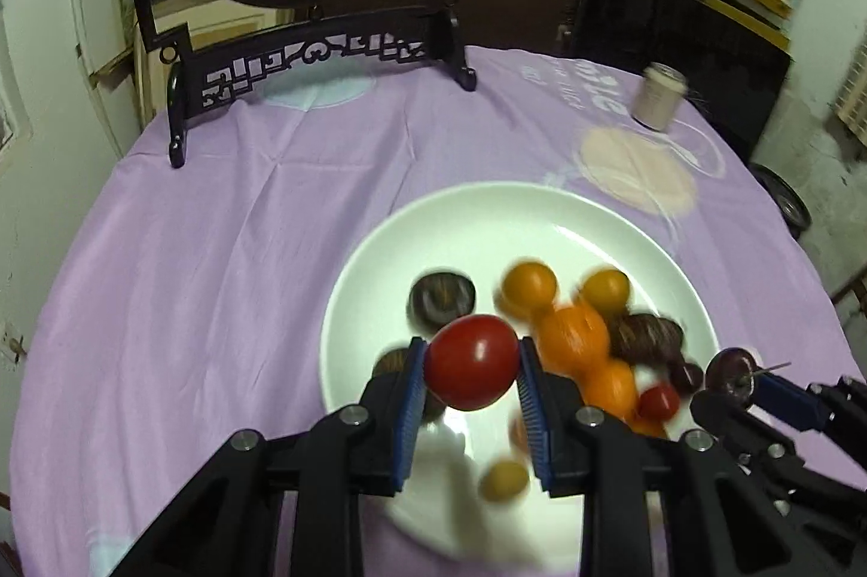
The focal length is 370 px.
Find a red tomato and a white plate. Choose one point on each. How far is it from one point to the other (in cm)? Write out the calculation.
Red tomato: at (472, 361), depth ≈ 10.5 cm
White plate: at (470, 221), depth ≈ 26.5 cm
Difference across the image ≈ 5.5 cm
Depth difference = 26.5 - 10.5 = 16.0 cm
Distance = √(difference across the image² + depth difference²) = √(5.5² + 16.0²) = 16.9 cm
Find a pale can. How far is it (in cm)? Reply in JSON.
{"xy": [659, 97], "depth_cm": 42.6}
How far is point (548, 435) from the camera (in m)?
0.074
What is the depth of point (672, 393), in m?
0.185
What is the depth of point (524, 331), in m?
0.231
